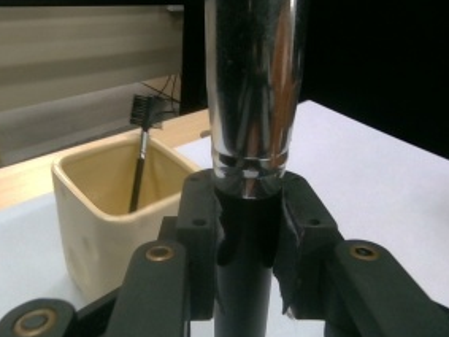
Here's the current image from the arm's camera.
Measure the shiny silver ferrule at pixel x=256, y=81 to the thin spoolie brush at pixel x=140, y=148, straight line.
20.0 cm.
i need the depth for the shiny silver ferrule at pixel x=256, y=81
6.6 cm.
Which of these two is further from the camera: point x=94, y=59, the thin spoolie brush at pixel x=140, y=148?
Point x=94, y=59.
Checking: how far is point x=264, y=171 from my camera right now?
7.0 cm.
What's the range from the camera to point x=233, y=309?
9.4 cm.
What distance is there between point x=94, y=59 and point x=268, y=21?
162.9 cm.
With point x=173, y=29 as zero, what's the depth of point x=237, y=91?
-172.1 cm.
